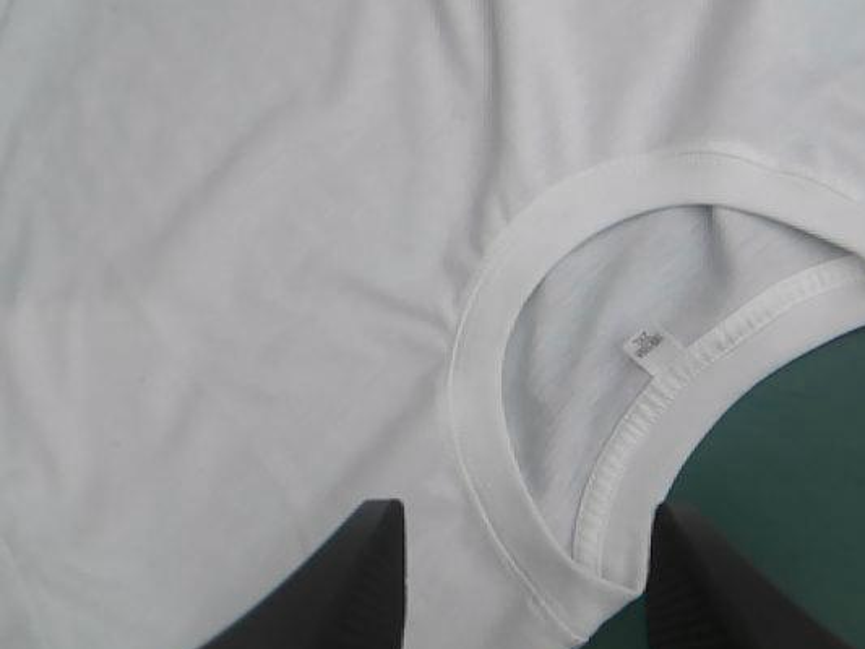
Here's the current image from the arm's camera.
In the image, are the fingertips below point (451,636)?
No.
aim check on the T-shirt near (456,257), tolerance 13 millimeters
No.
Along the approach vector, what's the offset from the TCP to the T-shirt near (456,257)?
7.5 inches.
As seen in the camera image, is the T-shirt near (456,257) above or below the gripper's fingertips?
Above.
